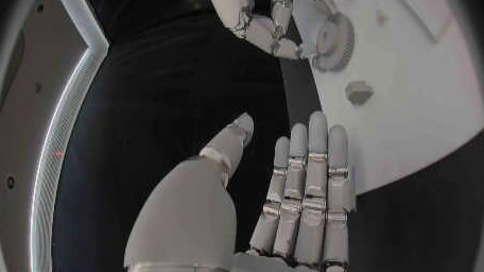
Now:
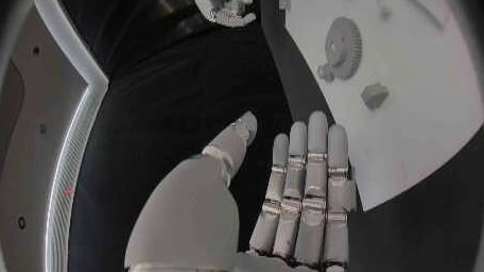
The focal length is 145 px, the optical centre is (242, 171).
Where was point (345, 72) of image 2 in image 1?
[335, 66]
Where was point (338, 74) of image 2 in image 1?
[328, 67]
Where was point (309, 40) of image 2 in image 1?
[308, 33]
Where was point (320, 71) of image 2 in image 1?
[314, 62]
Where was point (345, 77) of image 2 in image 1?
[335, 70]
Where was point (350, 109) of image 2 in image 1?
[337, 103]
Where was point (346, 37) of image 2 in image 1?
[339, 32]
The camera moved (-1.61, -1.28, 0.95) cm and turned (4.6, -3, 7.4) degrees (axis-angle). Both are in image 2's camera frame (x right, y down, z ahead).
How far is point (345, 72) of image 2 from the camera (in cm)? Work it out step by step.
In image 1: (335, 66)
Lens distortion: too large to triangulate
Depth by eye: about 13.7 cm
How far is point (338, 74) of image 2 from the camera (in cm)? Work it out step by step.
In image 1: (328, 67)
Lens distortion: too large to triangulate
Depth by eye: about 15.2 cm
